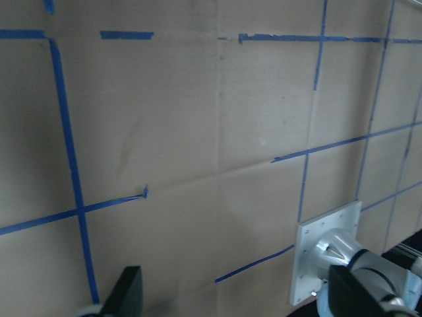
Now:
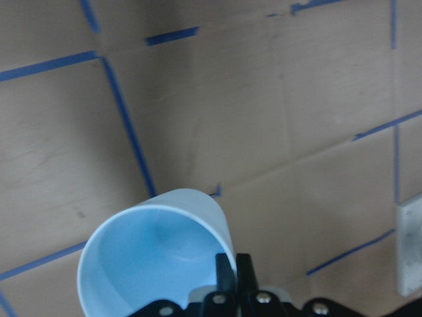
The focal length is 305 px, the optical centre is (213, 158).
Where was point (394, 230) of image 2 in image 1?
[294, 245]
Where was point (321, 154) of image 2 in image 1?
[244, 171]
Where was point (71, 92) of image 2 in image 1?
[8, 67]
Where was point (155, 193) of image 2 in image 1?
[79, 188]
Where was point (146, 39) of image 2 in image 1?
[100, 32]
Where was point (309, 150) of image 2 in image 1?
[235, 165]
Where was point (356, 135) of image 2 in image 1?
[275, 158]
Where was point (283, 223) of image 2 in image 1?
[202, 230]
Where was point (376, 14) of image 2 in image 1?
[305, 58]
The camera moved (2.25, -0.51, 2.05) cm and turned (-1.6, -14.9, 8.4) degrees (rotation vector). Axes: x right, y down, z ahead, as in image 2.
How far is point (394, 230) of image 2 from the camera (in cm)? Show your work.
In image 1: (294, 245)
Lens distortion: small
With the camera's turn undone = (294, 245) rotated by (1.6, 14.9, -8.4) degrees = (399, 225)
Shift in x = 399 - 394 = 5 px, too small to triangulate
Depth by eye ≈ 69.2 cm
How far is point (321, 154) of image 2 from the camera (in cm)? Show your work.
In image 1: (244, 171)
Lens distortion: small
With the camera's turn undone = (244, 171) rotated by (1.6, 14.9, -8.4) degrees = (329, 152)
Shift in x = 329 - 321 = 8 px, too small to triangulate
Depth by eye ≈ 54.9 cm
